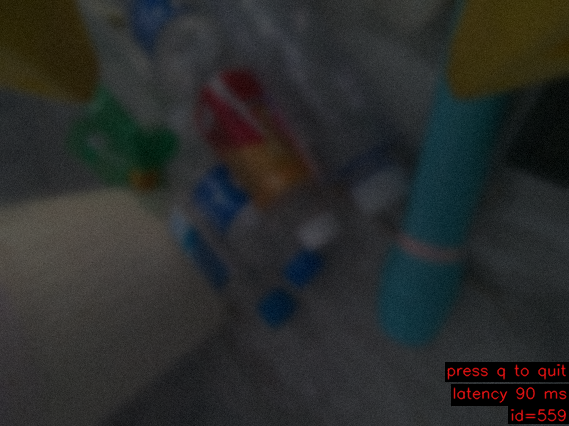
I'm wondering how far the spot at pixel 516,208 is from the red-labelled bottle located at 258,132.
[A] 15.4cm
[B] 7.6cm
[A]

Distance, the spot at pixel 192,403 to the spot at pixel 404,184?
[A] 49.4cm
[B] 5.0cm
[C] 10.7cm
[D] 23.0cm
[A]

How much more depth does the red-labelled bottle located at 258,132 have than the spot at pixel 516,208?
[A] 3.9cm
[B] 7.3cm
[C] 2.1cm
[A]

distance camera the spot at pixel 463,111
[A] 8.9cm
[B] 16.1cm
[B]

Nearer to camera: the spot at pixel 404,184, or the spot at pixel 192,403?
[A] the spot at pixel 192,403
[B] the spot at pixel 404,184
[B]

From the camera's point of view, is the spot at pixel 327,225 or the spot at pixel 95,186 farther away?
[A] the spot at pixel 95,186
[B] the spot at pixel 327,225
[A]

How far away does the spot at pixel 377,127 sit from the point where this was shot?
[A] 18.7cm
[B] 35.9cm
[A]

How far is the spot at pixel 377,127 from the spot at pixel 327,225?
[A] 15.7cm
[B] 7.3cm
[B]

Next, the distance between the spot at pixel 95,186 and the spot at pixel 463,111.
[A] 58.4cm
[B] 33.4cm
[A]

